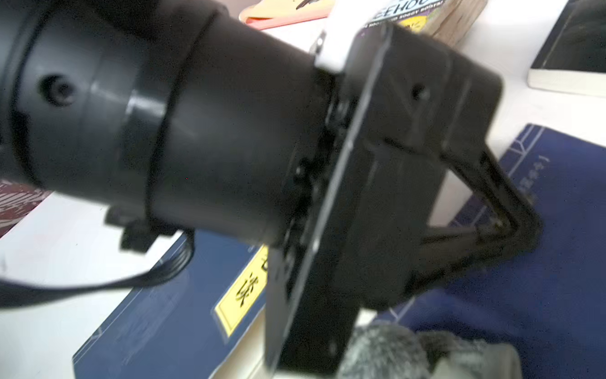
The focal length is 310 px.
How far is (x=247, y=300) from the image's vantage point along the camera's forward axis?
0.171m

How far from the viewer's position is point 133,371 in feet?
0.619

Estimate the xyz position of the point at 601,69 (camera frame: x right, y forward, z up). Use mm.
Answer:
(150, 127, 56)

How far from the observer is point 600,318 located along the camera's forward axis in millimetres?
87

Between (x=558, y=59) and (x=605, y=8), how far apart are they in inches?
1.75

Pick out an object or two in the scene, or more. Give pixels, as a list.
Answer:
- grey cloth (413, 376)

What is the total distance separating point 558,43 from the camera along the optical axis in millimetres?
150

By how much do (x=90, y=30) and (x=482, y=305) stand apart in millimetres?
140

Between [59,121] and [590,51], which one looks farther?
[590,51]

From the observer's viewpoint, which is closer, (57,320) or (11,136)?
(11,136)

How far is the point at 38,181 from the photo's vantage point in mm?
80

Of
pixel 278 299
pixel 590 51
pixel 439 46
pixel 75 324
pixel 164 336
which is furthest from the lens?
pixel 75 324

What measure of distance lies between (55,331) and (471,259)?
0.942 ft

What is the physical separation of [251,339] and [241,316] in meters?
0.014

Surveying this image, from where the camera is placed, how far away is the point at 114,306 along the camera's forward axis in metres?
0.232

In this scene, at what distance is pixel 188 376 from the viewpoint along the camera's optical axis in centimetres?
16.5

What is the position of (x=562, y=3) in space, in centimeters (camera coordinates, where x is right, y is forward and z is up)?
(17.2, 17.0, 11.5)

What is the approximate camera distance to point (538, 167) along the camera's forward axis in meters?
0.123
